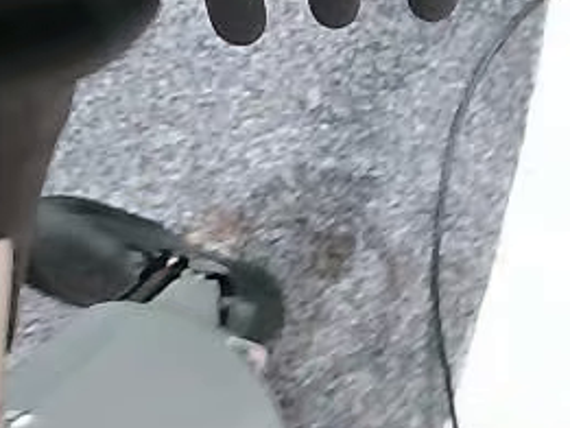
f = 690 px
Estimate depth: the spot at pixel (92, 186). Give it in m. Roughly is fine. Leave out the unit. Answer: 0.52
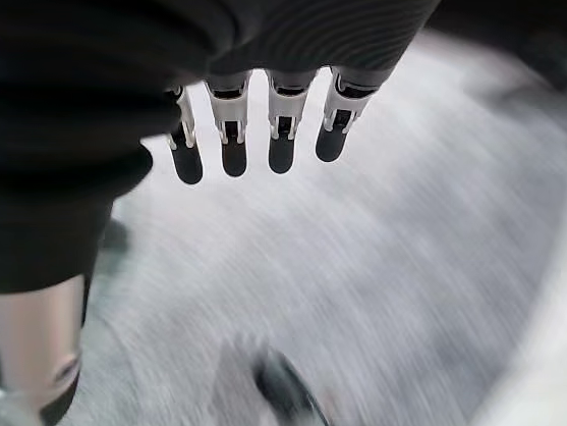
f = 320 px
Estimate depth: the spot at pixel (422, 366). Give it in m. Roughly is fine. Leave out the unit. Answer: 0.60
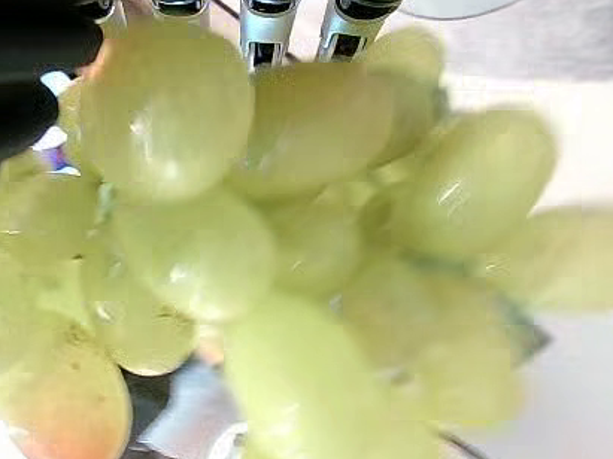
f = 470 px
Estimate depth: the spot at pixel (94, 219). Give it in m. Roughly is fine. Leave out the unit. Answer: 0.09
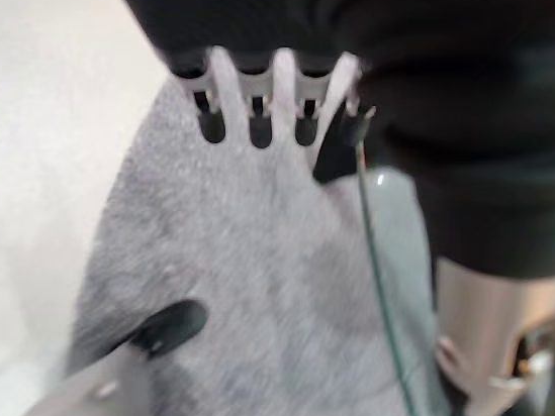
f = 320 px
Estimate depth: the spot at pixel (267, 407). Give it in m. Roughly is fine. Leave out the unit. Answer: 0.56
